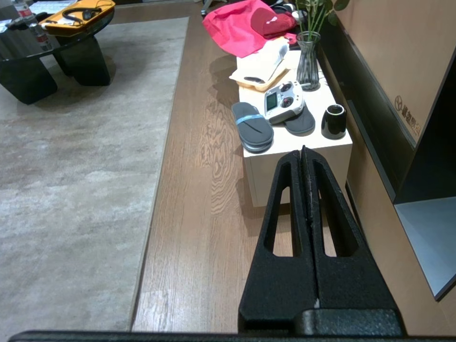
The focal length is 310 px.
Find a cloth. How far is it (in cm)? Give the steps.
Location: (272, 24)
Endpoints: (251, 19), (291, 28)
Apparent size = √((291 - 251)² + (28 - 19)²) = 41 px
True size ≈ 22.1 cm
Depth = focal length · true size / apparent size = 310 · 22.1 / 41 = 167.1 cm
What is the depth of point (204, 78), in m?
2.165
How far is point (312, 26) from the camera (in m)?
1.174
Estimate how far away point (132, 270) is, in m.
1.216
